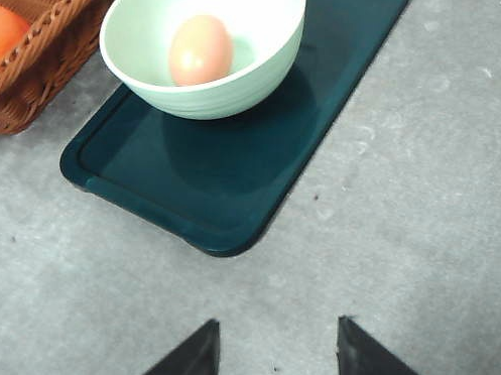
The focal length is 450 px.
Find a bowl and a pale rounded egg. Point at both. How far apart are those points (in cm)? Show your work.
Bowl: at (262, 13), depth ≈ 32.7 cm
Pale rounded egg: at (202, 43), depth ≈ 29.5 cm
Gap in the image plane ≈ 5.1 cm
Depth gap = 32.7 - 29.5 = 3.2 cm
Straight-line distance = √(gap in the image plane² + depth gap²) = √(5.1² + 3.2²) = 6.0 cm
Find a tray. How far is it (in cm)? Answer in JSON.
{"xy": [209, 179], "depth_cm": 30.0}
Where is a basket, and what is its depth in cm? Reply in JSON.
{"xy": [63, 12], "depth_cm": 31.2}
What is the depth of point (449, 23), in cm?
33.2
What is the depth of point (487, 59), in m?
0.311
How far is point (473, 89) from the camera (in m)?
0.302
